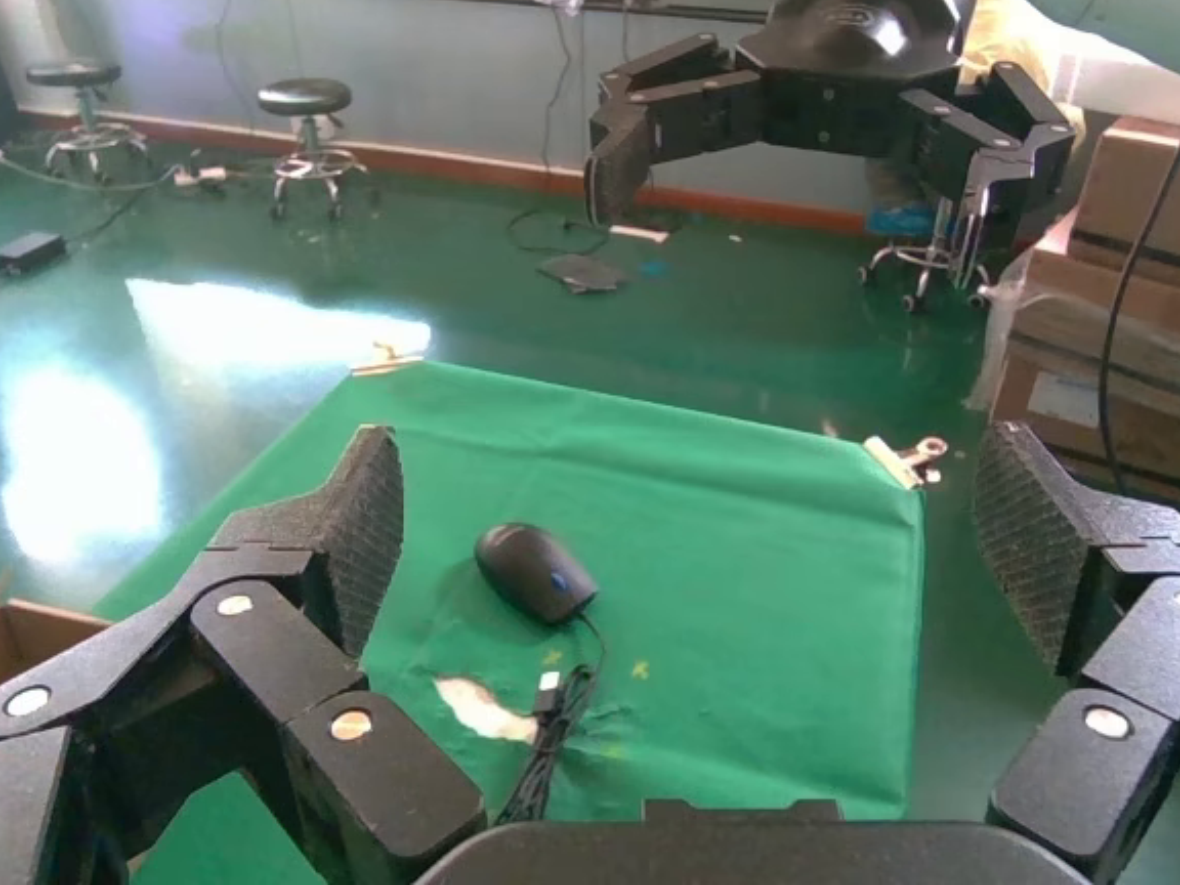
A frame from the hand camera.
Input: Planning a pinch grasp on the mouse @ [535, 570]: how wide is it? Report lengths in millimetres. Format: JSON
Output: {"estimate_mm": 59}
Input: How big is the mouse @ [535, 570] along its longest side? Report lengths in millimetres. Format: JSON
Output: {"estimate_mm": 95}
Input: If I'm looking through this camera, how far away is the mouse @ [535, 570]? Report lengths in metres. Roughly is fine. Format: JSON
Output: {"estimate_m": 0.66}
